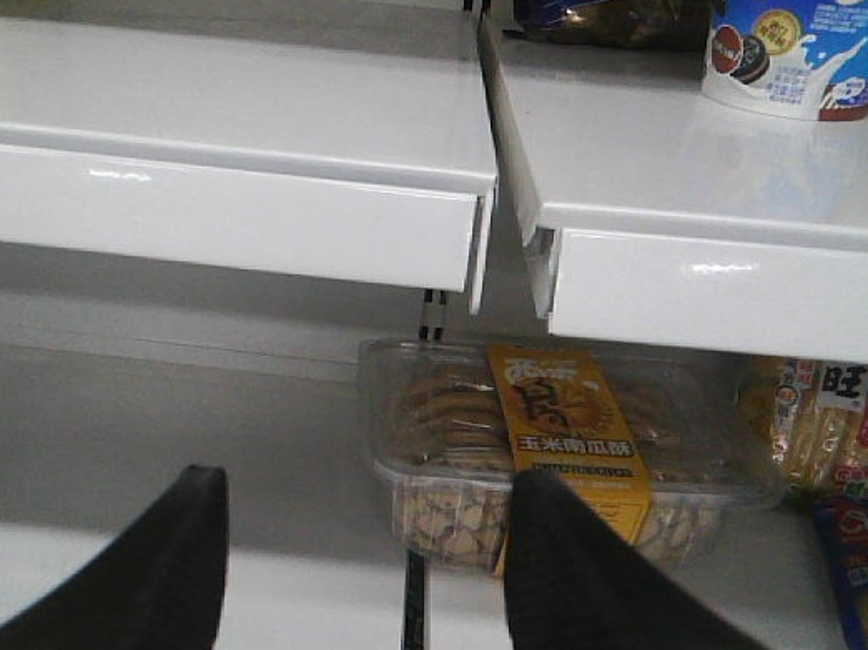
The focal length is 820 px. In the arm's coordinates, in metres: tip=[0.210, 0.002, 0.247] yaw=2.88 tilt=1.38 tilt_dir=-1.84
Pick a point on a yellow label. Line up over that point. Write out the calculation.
Yellow label: pixel (567, 428)
Going straight down, the gripper lands: below the image
Gap right in the image ≈ 0.130 m
Gap up in the image ≈ 0.291 m
Image right, in the arm's axes = (cos(yaw), sin(yaw)) = (cos(2.88), sin(2.88)) = (-0.966, 0.259)
Image up, in the arm's axes = (-sin(yaw), cos(yaw)) = (-0.259, -0.966)
Move = gap right × image right + gap up × image up = 0.130 × (-0.966, 0.259) + 0.291 × (-0.259, -0.966) = (-0.201, -0.247) m
Goal = tip + move = (0.210, 0.002) + (-0.201, -0.247) = (0.009, -0.245) m
Distance to move = √((-0.201)² + (-0.247)²) = 0.318 m
Lined up to begin with (within 0.02 m)? 0.318 ≥ 0.02, so no
